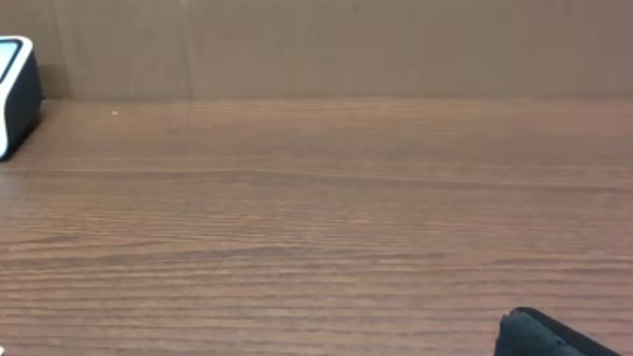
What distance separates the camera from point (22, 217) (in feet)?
1.46

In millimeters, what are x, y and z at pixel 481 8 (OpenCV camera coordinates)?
(157, -165, 587)

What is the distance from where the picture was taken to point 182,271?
0.39 meters

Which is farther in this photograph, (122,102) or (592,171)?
(122,102)

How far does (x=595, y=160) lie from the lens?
20.41 inches

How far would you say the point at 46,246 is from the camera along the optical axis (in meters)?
0.41

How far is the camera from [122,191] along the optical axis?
47.7cm

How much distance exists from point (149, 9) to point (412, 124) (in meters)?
0.29

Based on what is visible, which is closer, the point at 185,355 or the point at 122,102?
the point at 185,355

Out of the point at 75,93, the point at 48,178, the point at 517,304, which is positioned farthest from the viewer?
the point at 75,93

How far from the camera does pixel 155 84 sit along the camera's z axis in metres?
0.64

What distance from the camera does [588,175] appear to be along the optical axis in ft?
1.64

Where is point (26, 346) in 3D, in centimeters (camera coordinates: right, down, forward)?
(-17.0, 9.9, 33.1)

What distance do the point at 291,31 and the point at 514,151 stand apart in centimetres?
24.1

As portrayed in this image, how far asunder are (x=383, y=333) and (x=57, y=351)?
7.35 inches

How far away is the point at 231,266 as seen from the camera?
0.40 meters

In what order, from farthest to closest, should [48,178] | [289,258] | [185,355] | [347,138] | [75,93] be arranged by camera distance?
[75,93] > [347,138] > [48,178] > [289,258] > [185,355]

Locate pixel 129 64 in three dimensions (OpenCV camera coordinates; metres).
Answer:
(-0.210, -0.127, 0.631)

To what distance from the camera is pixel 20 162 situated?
521 millimetres

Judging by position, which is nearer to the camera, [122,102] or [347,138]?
[347,138]

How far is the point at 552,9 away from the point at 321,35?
0.22 metres

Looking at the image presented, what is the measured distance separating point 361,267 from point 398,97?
0.28 m

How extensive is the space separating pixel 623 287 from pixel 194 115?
15.54 inches
